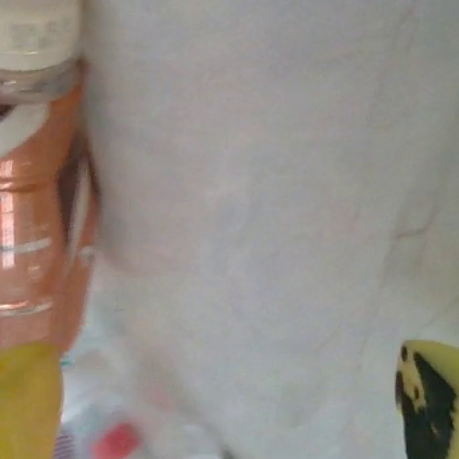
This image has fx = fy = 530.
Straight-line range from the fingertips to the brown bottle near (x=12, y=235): 9.6 centimeters.
